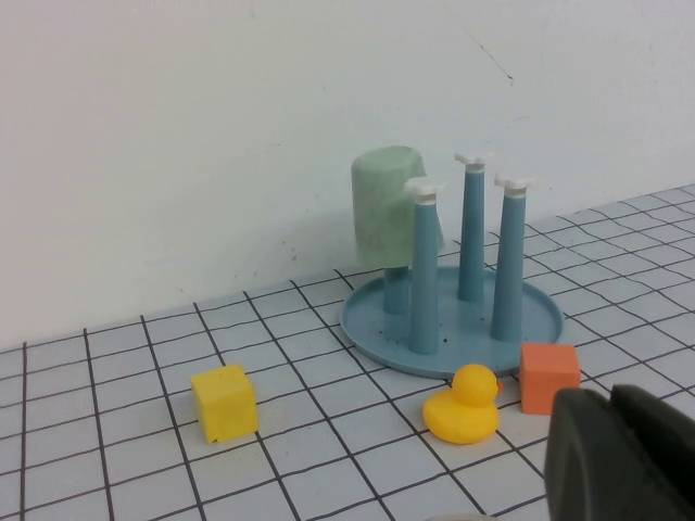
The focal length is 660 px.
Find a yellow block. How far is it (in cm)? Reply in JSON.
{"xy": [223, 391], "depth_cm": 42.5}
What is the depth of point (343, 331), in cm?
54.7
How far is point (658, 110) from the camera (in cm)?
79.7
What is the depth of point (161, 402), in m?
0.475
